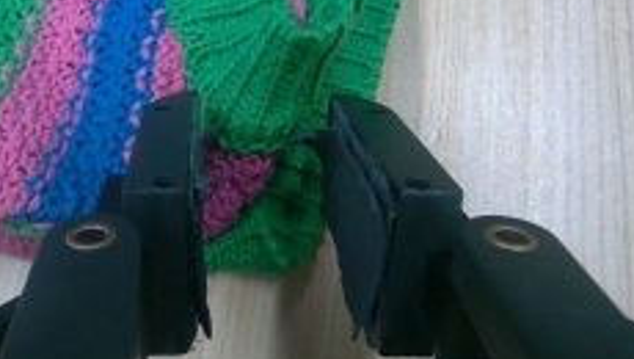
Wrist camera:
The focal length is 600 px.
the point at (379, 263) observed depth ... 79 mm
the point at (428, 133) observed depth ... 121 mm
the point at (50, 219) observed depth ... 91 mm
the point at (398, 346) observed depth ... 84 mm
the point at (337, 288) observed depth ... 111 mm
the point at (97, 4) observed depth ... 108 mm
